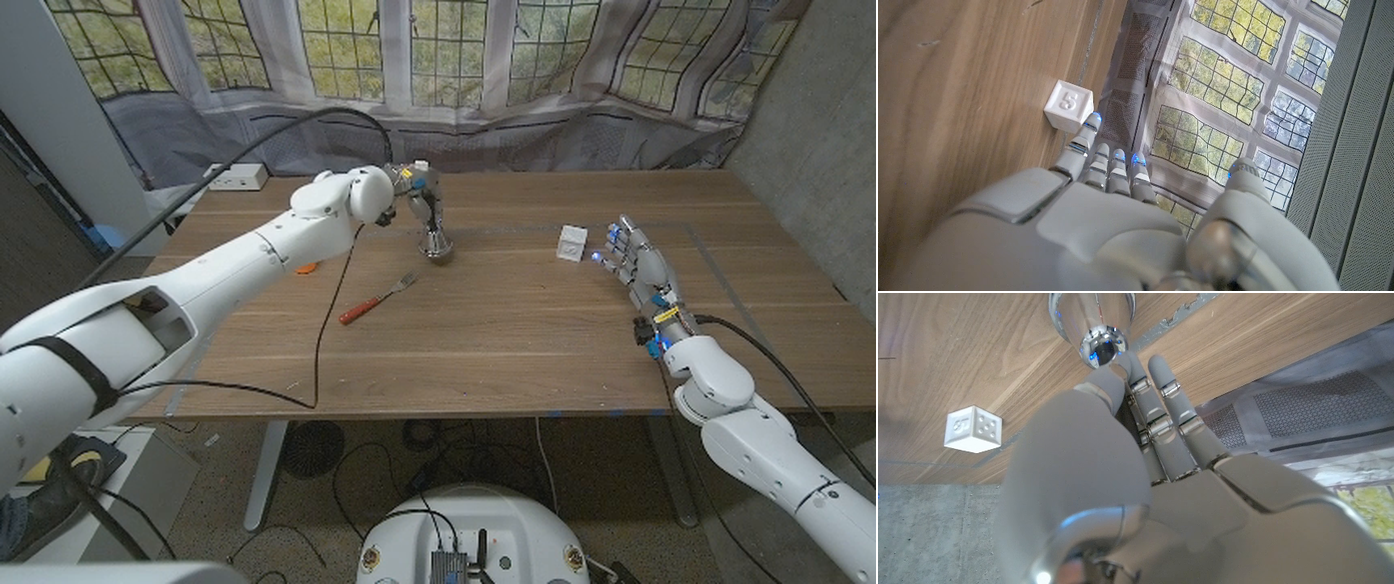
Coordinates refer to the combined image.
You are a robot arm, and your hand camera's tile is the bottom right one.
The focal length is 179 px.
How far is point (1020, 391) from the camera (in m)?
0.286
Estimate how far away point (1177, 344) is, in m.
0.262
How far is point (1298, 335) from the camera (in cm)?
29.5
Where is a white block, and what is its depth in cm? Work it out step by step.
Location: (973, 428)
Endpoints: (971, 451), (977, 407)
Apparent size = √((977 - 971)² + (451 - 407)²) = 44 px
Actual size ≈ 7.3 cm
Distance = focal length × actual size / apparent size = 179 × 7.3 / 44 = 29.7 cm
